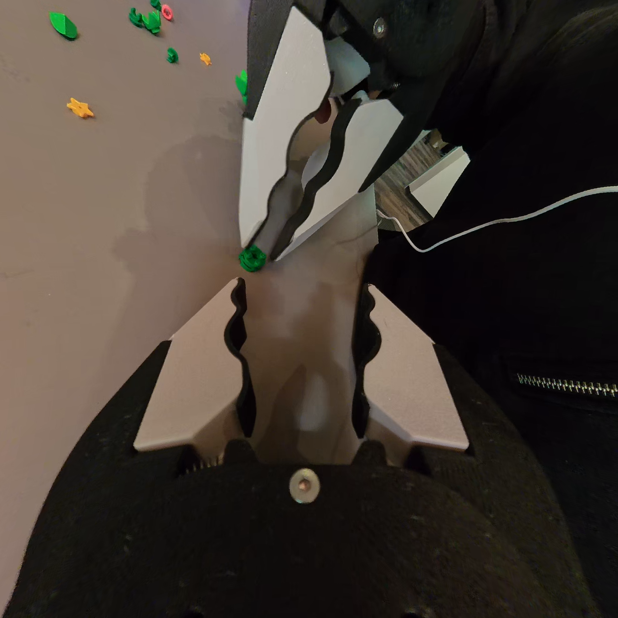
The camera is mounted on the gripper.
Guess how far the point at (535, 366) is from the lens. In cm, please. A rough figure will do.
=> ~15 centimeters
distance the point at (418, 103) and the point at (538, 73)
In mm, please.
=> ~197 millimeters
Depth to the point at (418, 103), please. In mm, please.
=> ~129 millimeters
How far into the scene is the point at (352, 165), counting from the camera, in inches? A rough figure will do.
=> ~5 inches
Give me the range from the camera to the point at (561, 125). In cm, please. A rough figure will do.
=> ~18 centimeters
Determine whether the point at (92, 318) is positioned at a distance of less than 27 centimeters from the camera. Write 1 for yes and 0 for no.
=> 1
